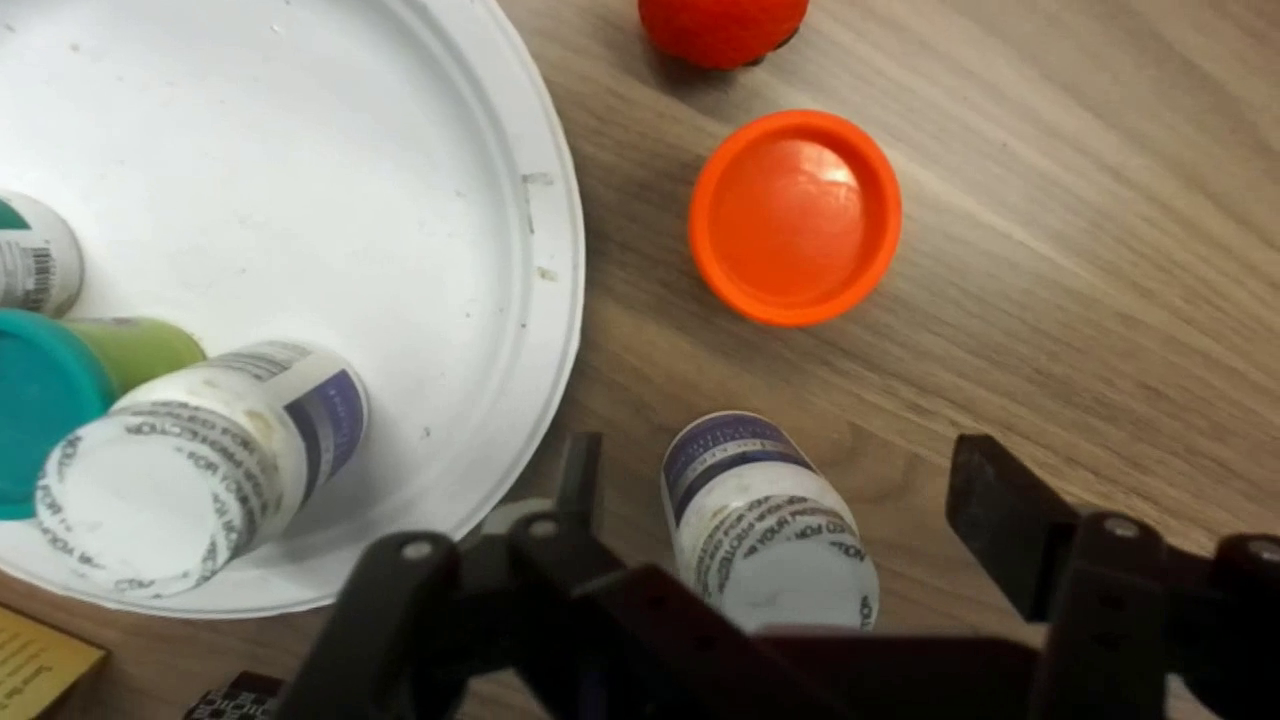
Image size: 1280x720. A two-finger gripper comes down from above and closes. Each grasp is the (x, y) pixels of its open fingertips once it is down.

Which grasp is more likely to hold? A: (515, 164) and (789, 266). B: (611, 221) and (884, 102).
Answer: B

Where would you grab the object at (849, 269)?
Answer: [[765, 352], [771, 84]]

